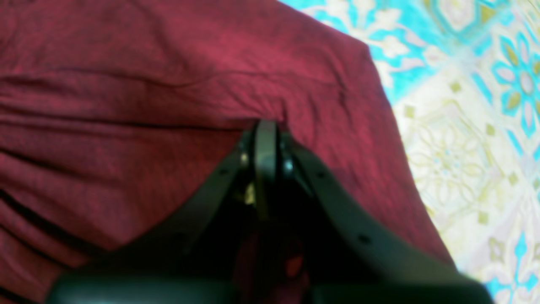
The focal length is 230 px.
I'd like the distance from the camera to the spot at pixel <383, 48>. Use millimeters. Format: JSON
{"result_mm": 133}
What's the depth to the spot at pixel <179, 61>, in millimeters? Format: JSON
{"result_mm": 111}
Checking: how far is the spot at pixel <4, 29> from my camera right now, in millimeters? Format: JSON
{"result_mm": 110}
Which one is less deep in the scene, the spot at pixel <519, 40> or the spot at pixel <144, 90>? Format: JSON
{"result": "spot at pixel <144, 90>"}
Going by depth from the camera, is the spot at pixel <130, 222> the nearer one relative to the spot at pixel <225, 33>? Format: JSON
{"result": true}
